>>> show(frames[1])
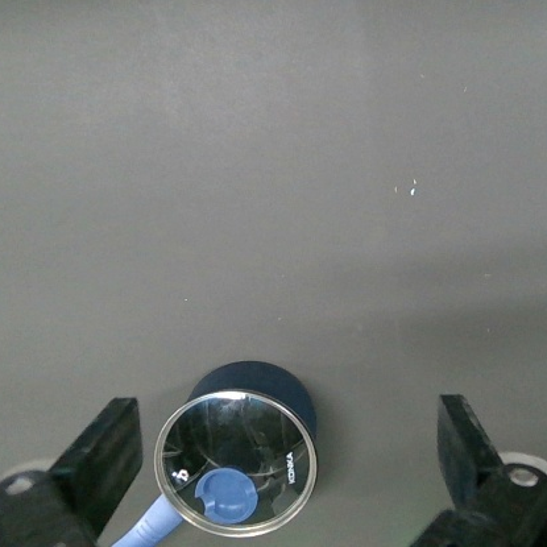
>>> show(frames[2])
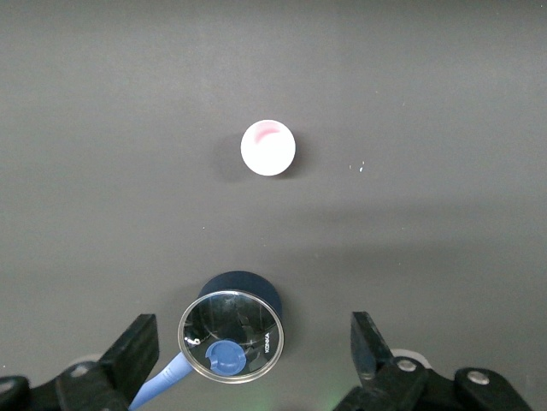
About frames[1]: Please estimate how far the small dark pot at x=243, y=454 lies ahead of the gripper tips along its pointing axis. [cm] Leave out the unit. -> 35.4
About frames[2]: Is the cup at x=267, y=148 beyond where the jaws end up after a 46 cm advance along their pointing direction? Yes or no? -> No.
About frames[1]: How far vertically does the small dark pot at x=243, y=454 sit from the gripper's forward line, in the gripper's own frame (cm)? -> down: 19.8
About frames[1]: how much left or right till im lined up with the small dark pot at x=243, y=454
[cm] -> left: 7.4
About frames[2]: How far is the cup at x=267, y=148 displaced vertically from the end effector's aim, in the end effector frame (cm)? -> up: 12.5
